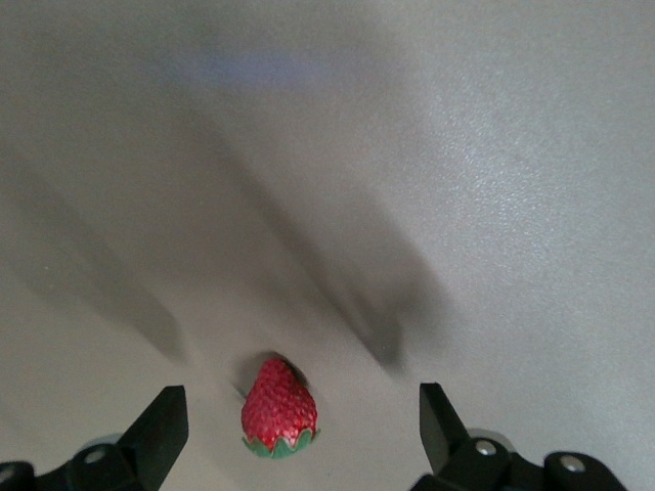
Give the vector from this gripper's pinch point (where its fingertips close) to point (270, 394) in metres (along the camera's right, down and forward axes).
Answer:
(-0.012, -0.004, -0.013)

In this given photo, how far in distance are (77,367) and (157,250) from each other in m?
0.072

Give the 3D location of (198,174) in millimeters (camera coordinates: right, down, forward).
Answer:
(-47, -26, 139)

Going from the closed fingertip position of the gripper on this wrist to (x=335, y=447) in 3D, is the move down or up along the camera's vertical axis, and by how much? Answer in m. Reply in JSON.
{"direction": "down", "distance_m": 0.032}

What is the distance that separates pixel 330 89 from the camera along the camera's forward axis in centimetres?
12.7

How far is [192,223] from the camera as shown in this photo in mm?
146

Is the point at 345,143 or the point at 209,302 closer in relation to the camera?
the point at 345,143

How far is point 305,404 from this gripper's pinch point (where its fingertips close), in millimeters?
10

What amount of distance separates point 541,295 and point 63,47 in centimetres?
18.7

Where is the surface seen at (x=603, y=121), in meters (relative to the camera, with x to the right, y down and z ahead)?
(0.088, -0.040, 0.126)

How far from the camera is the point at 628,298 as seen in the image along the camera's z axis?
5.78 inches

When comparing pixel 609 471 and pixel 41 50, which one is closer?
pixel 609 471

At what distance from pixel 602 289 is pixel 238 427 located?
0.161 metres

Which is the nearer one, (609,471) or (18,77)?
(609,471)

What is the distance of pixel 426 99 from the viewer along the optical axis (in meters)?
0.127

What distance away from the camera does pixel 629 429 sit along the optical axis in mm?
168

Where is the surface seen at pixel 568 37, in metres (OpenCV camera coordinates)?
(0.072, -0.063, 0.118)

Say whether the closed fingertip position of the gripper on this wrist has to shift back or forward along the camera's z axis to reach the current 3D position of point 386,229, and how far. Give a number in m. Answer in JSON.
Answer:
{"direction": "back", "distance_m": 0.021}

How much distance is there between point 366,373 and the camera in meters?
0.165

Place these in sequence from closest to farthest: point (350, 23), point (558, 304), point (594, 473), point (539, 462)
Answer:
point (594, 473) → point (350, 23) → point (558, 304) → point (539, 462)

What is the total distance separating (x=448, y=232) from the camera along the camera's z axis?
0.142 m

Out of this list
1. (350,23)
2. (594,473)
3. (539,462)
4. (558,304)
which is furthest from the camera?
(539,462)

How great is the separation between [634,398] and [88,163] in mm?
232

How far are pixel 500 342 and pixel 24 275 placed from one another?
19.2cm

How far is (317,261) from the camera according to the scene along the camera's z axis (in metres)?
0.149

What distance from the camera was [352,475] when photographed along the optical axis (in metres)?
0.187

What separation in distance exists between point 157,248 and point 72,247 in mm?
34
